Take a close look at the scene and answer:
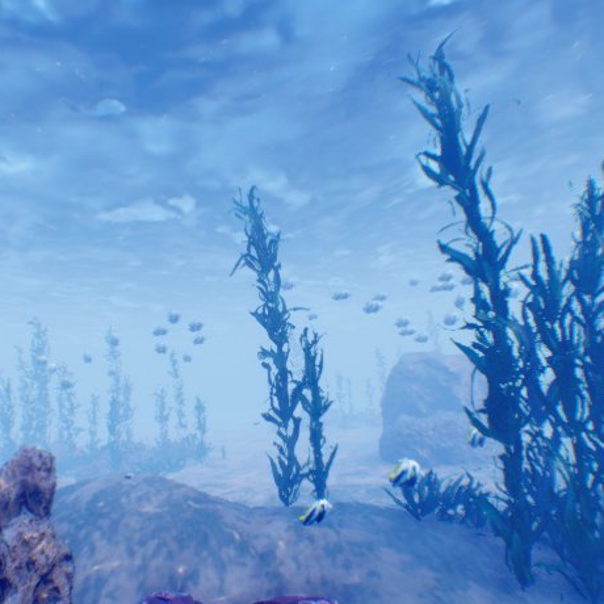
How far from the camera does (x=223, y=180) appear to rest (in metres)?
19.1

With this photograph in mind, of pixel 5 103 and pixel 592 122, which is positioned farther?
pixel 592 122

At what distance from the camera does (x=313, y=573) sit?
564 centimetres

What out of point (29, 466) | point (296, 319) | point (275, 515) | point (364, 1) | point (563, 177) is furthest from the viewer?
point (296, 319)

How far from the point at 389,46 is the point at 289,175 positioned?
7311mm

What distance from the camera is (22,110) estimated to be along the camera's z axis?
13.2 meters

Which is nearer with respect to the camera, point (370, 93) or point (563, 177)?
point (370, 93)

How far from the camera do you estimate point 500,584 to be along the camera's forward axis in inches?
221

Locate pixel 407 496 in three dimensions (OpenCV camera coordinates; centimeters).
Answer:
(186, 350, 737)

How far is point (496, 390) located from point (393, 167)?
49.9 ft

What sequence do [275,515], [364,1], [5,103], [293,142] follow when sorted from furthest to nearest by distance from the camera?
[293,142] → [5,103] → [364,1] → [275,515]

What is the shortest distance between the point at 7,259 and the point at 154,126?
17.6m

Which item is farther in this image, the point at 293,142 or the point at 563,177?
the point at 563,177

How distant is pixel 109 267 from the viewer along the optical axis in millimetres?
29140

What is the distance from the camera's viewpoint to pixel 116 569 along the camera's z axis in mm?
5353

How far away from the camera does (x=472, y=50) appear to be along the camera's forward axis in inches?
529

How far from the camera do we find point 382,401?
66.5 ft

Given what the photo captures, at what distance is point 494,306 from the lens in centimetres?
632

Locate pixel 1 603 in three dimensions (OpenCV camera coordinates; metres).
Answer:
(-2.64, 2.65, 3.23)

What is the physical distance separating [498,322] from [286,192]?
52.7 feet

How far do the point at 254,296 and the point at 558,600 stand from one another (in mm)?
38633

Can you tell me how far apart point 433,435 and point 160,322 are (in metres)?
43.4

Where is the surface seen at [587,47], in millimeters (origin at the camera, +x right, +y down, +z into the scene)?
(8304, -7361, 14009)
